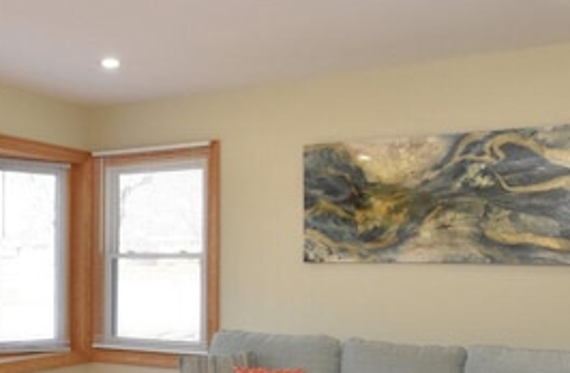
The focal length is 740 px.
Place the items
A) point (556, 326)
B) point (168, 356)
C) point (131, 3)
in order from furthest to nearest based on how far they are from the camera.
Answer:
point (168, 356)
point (556, 326)
point (131, 3)

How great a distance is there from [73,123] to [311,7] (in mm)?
2500

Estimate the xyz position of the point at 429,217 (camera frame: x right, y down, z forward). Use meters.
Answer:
(0.81, 0.19, 4.31)

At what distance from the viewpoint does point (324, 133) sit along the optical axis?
4700 mm

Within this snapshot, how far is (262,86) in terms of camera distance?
4.92 m

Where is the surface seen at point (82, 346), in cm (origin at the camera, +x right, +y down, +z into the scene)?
(-148, 116, 518)

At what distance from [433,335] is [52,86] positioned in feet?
9.47

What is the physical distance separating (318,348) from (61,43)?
7.09ft

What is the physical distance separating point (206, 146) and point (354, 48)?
131 cm

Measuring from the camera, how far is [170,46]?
4042mm

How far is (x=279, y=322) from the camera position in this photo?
469cm

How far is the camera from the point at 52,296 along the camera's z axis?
5164 millimetres

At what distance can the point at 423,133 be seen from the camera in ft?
14.5

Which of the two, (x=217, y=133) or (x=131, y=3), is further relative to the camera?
(x=217, y=133)

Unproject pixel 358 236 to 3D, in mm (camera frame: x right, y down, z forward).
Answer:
(432, 310, 4490)

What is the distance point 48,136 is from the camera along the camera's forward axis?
16.8 feet

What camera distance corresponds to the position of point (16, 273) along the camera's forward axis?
4.94 m

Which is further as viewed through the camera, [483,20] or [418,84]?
[418,84]

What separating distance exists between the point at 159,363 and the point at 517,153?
2.63 meters

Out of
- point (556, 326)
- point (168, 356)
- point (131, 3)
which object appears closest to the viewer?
point (131, 3)

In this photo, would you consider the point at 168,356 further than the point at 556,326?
Yes

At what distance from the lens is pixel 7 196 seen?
4.94 meters

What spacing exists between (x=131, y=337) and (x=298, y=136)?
1878 mm
